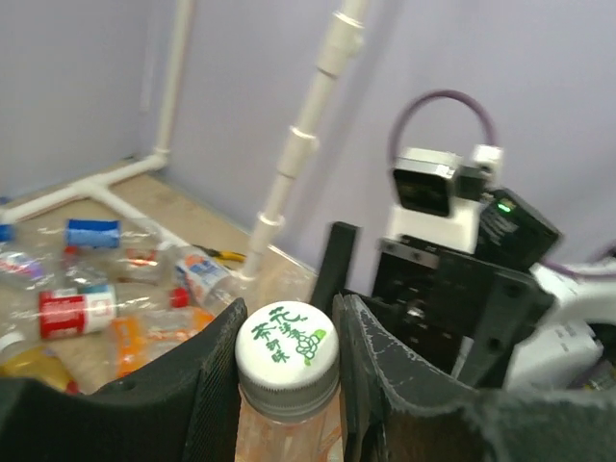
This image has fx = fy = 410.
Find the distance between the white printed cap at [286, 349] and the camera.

I'd estimate 0.105 m.

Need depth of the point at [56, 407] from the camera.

About 0.036 m from the camera.

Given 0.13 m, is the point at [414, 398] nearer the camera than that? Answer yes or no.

Yes

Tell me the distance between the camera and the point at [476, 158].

That's 0.261 m.

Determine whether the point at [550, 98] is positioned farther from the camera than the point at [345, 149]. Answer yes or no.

No

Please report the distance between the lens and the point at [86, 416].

0.040 m, roughly.

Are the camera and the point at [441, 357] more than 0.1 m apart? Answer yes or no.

Yes

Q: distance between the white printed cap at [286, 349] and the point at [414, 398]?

Roughly 0.047 m.

